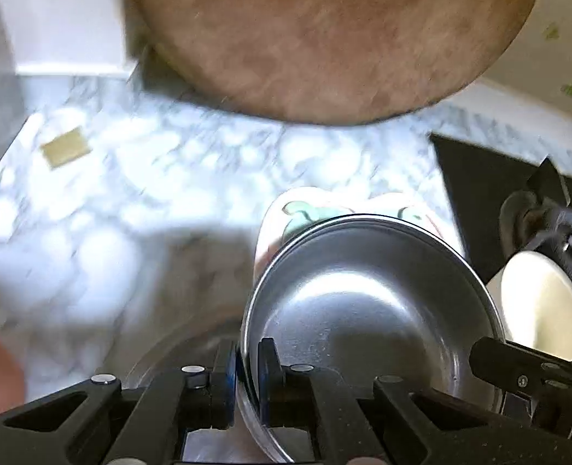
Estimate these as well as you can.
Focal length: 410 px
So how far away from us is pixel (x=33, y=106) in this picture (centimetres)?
37.1
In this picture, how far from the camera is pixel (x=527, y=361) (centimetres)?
14.0
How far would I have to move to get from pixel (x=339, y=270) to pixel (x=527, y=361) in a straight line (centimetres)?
9.8
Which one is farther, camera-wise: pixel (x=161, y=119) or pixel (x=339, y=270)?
pixel (x=161, y=119)
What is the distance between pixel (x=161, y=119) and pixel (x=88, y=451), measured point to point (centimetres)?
39.4
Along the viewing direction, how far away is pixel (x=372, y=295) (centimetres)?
20.0
